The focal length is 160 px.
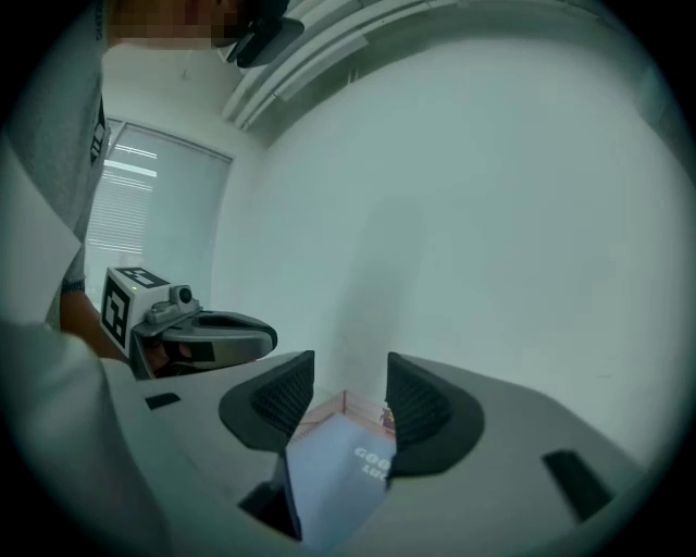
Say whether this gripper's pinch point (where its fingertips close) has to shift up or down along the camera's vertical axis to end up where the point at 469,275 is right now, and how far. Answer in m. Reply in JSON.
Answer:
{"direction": "up", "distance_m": 0.049}

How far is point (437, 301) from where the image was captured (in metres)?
0.410

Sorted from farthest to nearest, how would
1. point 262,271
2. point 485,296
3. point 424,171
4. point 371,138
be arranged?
1. point 262,271
2. point 371,138
3. point 424,171
4. point 485,296

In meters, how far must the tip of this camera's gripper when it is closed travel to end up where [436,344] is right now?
0.412

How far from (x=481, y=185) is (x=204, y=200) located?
5.293 ft

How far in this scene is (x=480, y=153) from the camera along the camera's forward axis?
1.091 ft

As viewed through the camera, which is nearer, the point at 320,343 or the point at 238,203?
the point at 320,343

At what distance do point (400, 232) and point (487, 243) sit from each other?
24.5 centimetres

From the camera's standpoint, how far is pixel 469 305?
361 mm

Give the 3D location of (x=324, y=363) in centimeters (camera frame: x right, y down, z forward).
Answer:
(-9.6, 35.7, 60.1)

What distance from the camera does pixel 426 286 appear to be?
42.9cm

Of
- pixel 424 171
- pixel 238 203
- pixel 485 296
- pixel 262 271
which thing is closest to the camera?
pixel 485 296

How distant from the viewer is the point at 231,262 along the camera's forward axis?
1.128m

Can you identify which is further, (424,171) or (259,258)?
(259,258)

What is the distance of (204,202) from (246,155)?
55.3 centimetres

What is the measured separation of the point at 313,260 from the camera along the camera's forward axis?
0.683m

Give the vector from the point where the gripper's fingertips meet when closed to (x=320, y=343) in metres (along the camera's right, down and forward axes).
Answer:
(-0.107, 0.224, 0.516)

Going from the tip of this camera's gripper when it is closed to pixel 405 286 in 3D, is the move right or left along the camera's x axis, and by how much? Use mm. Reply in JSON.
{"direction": "right", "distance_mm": 173}

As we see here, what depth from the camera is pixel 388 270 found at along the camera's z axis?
19.61 inches

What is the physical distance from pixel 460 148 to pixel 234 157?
156.9cm

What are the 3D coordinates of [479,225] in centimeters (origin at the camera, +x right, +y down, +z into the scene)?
(33.9, -12.6, 35.1)

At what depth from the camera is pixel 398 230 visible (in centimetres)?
48.5

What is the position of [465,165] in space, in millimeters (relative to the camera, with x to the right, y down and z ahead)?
(338, -313, 361)

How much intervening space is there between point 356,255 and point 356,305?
0.174 metres

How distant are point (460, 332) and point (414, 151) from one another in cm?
57.5

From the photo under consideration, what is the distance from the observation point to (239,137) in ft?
3.331

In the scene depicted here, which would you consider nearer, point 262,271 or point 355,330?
point 355,330
